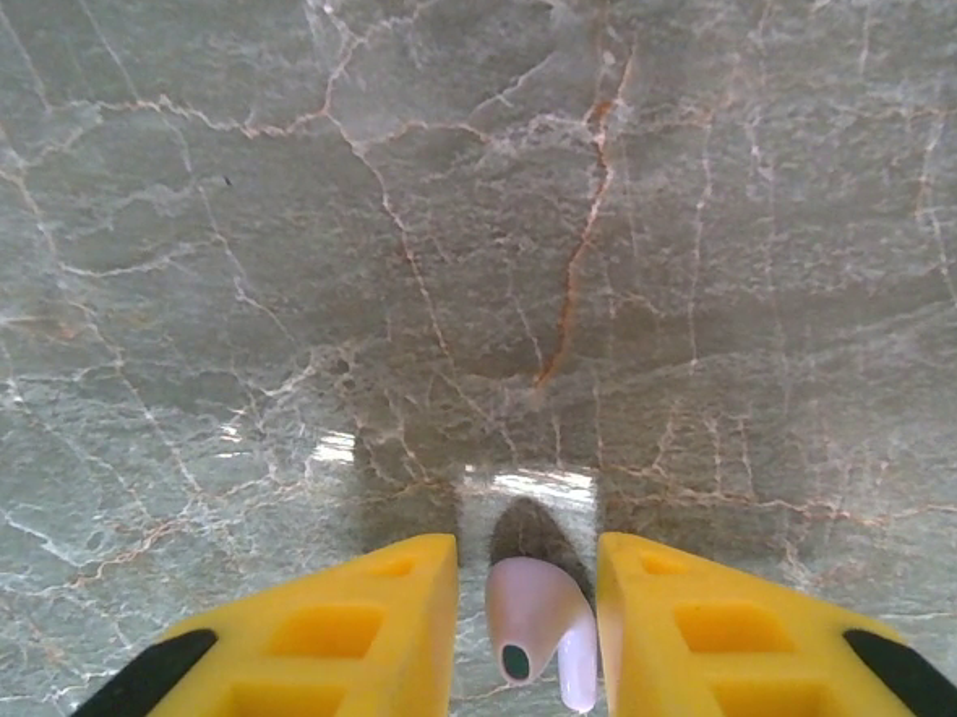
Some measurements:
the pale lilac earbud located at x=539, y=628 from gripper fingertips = 10 millimetres
